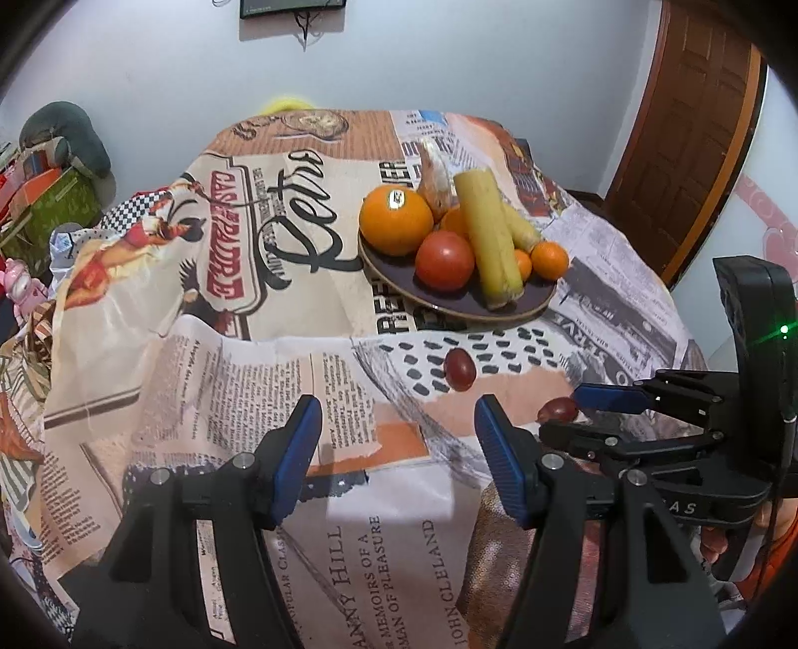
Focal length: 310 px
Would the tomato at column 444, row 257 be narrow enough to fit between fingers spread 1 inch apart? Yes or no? No
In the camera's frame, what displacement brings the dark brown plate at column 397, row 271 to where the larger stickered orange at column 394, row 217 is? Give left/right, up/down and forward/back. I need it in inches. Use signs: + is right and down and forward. [-0.1, -1.6, -1.0]
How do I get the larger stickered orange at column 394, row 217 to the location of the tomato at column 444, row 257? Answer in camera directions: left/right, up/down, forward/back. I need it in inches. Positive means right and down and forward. [+1.5, +1.4, -0.4]
